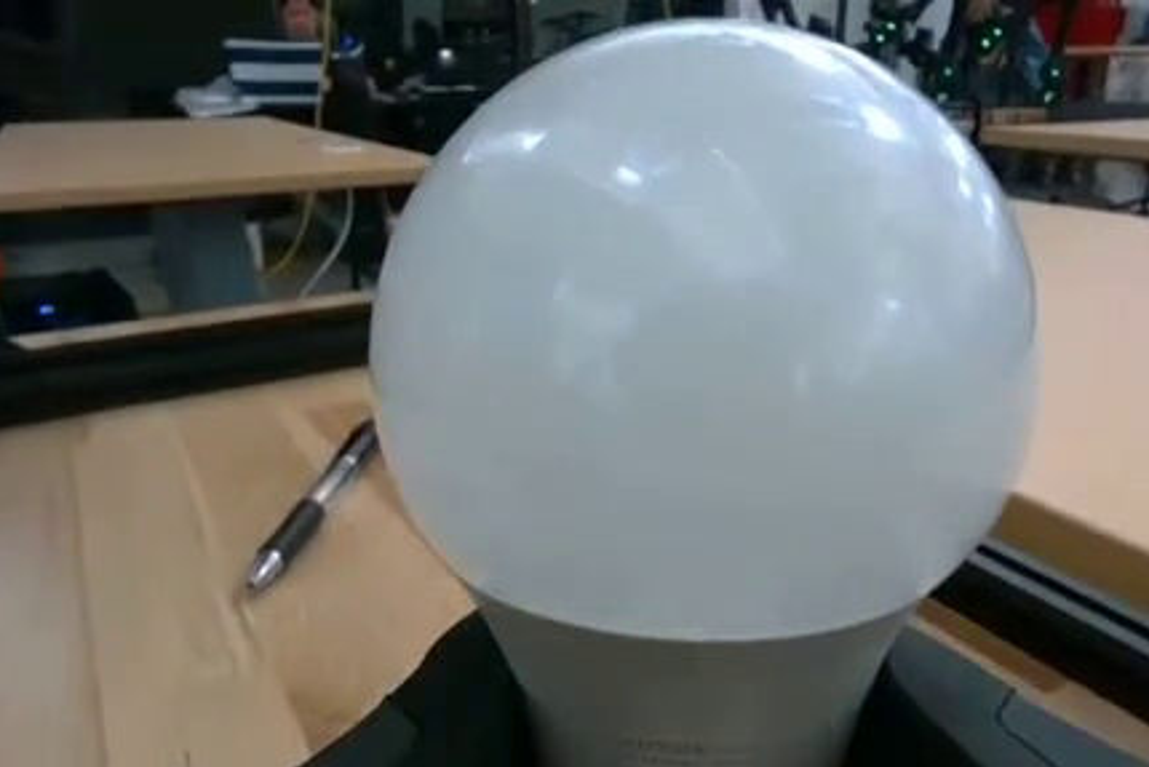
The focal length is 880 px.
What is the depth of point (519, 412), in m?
0.06
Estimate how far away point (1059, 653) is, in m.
0.26
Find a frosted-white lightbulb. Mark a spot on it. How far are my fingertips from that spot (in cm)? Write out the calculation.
Where the fingertips would meet: at (698, 625), depth: about 10.9 cm
Frosted-white lightbulb: at (696, 348), depth: about 5.4 cm
Forward = object depth - fingertip depth = 5.4 - 10.9 = -5.5 cm
Right of the fingertips: about -0.5 cm
Down from the fingertips: about -2.6 cm
Distance = sqrt(forward^2 + right^2 + down^2) = sqrt((-5.5)^2 + (-0.5)^2 + (-2.6)^2) = 6.1 cm
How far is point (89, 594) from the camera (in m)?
0.29
